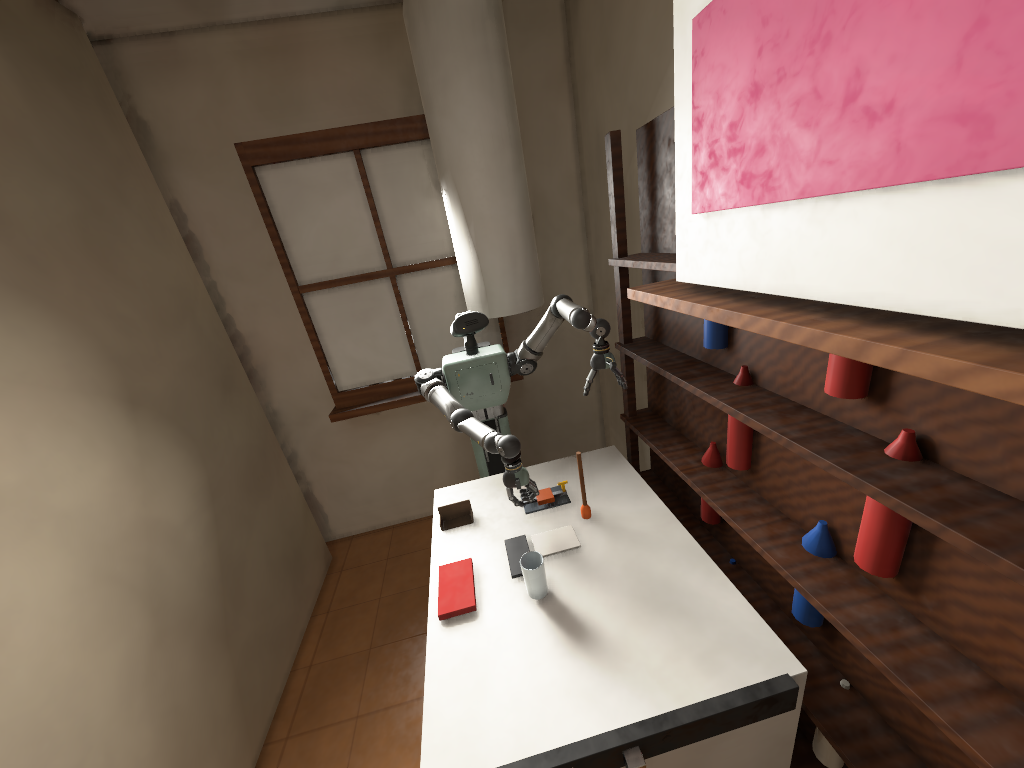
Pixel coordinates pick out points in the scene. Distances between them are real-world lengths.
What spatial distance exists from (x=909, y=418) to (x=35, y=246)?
231.7 cm

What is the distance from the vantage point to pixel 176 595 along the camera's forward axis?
1.35m

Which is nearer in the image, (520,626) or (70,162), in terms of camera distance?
(520,626)

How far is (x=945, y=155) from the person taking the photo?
0.39 metres

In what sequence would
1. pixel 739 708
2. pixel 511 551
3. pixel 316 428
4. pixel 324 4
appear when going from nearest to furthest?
1. pixel 739 708
2. pixel 511 551
3. pixel 324 4
4. pixel 316 428

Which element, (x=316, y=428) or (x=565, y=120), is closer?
(x=565, y=120)

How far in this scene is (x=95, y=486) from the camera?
1.17 metres

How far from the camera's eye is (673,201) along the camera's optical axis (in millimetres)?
1216

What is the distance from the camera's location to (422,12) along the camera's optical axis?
4.923 feet

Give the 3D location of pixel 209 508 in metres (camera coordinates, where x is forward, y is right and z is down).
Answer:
(1.594, -1.306, 0.537)

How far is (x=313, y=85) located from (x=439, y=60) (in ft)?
2.45

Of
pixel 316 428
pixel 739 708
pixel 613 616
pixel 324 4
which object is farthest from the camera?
pixel 316 428

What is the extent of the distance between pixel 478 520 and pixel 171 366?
145.0 centimetres

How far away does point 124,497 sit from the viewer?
1246 millimetres

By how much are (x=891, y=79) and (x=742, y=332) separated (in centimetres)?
69.6

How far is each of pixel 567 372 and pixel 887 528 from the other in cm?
192.5

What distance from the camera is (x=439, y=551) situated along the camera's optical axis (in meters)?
1.30

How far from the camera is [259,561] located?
182.9cm

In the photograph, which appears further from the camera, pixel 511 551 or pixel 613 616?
pixel 511 551

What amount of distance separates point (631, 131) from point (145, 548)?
241.7cm

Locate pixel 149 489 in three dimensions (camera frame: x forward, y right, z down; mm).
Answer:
(1342, -1317, 383)

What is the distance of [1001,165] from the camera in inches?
13.76

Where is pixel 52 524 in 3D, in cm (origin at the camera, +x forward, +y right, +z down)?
(103.3, -128.5, 39.3)
